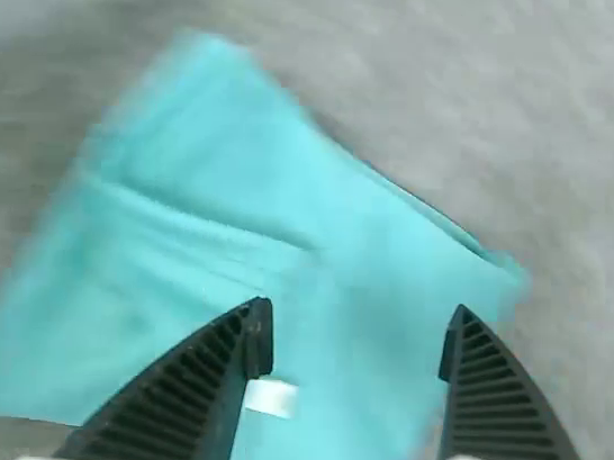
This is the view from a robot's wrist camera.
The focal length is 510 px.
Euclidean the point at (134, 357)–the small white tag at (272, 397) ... 58 mm.
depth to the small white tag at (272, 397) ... 209 mm.
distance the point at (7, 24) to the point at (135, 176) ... 74 mm.
